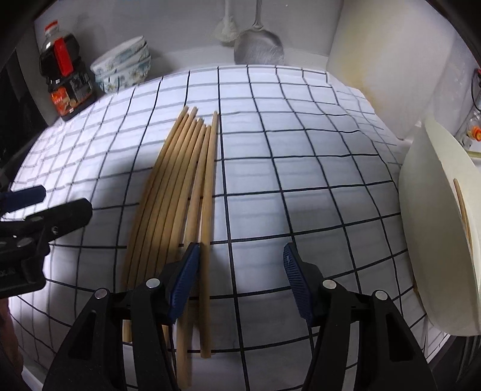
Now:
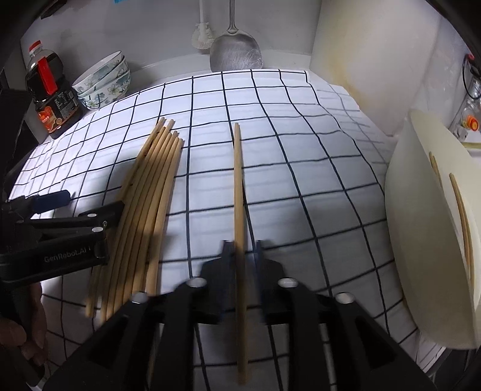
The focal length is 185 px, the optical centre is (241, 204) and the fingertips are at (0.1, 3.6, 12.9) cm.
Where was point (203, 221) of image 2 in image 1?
[240, 205]
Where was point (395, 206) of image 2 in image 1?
[409, 203]
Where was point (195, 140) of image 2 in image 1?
[225, 128]
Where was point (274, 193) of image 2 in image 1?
[304, 183]
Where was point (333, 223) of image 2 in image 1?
[357, 213]
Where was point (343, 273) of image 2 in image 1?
[365, 259]
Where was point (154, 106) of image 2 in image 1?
[179, 92]
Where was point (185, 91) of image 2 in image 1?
[211, 80]
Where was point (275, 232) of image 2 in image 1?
[308, 218]
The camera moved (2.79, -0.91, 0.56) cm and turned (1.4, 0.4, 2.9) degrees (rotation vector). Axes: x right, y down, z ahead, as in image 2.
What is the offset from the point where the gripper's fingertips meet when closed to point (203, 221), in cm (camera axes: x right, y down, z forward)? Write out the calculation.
Match in image 1: (240, 205)
Lens distortion: small
With the camera's turn undone = (240, 205) rotated by (-1.4, -0.4, -2.9) degrees = (239, 210)
Shift in x = 239 - 203 = 36 px
Pixels from centre = 239 - 241 = -2 px
Depth = (focal length * move right - pixels from centre * move ahead) / shift = (185 * 2.79 - (-2) * 0.56) / 36 = (516.15 - (-1.12)) / 36 = 517.27 / 36 = 14.4 cm
Right of the camera = (x - centre x) * depth / focal length = (203 - 241) * 14.4 / 185 = -3.0 cm
Down from the camera = (y - centre y) * depth / focal length = (221 - 204) * 14.4 / 185 = 1.3 cm
Offset = (right, down, depth) - fingertips = (-3.0, 1.3, 14.4) - (0.1, 3.6, 12.9) = (-3.1, -2.3, 1.5) cm
Between the fingers? no
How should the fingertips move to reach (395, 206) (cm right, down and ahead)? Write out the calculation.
Match in image 1: (409, 203)
Lens distortion: too large to triangulate
Depth by eye: about 11.5 cm
Right of the camera: about 12.9 cm
Down from the camera: about 0.2 cm
Offset = (right, down, depth) - fingertips = (12.9, 0.2, 11.5) - (0.1, 3.6, 12.9) = (12.8, -3.4, -1.4) cm
Between the fingers? no
